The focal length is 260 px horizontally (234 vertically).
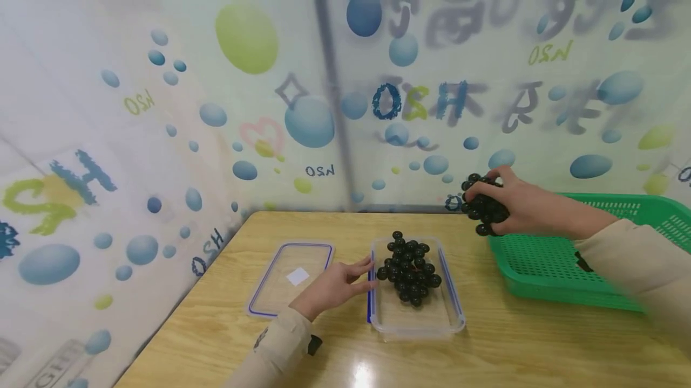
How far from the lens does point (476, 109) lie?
53.6 centimetres

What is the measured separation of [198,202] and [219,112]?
24.3cm

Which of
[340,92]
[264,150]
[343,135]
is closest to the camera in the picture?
[340,92]

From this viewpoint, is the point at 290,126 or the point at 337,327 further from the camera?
the point at 290,126

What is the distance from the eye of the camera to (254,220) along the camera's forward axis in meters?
0.762

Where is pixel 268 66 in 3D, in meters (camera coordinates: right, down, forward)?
(-0.171, -0.293, 0.531)

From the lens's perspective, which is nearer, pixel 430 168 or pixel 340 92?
pixel 340 92

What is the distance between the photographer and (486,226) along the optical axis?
1.321ft

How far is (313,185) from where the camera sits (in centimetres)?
71.1

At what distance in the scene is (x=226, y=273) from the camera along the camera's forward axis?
1.961ft

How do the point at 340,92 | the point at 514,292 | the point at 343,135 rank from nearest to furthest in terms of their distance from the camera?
1. the point at 514,292
2. the point at 340,92
3. the point at 343,135

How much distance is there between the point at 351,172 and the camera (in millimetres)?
677

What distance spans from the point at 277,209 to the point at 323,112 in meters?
0.380

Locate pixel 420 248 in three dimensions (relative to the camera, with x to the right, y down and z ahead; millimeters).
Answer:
(139, 123, 512)

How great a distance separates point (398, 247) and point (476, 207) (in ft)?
0.588

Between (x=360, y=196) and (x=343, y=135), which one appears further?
(x=360, y=196)

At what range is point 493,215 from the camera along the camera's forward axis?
15.33 inches

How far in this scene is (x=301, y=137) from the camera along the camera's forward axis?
2.043 ft

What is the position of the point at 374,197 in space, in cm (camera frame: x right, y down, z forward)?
(6.8, 1.3, 72.9)

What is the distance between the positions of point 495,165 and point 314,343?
56.1 centimetres

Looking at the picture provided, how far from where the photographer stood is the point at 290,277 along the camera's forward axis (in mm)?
565

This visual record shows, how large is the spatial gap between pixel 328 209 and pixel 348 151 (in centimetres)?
22.6

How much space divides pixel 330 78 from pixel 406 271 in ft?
1.495
